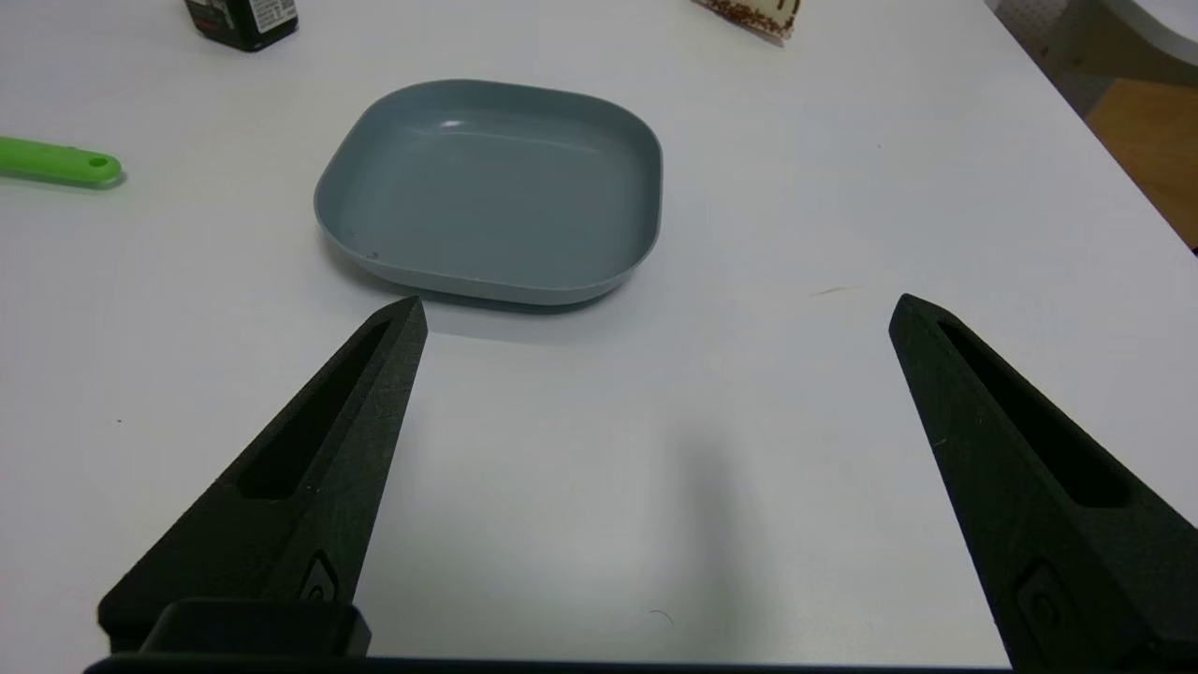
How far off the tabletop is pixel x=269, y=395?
About 0.0 centimetres

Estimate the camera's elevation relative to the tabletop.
About 17.6 centimetres

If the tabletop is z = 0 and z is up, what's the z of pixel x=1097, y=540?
About 11.6 centimetres

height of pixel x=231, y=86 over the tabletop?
About 0.0 centimetres

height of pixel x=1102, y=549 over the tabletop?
About 11.7 centimetres

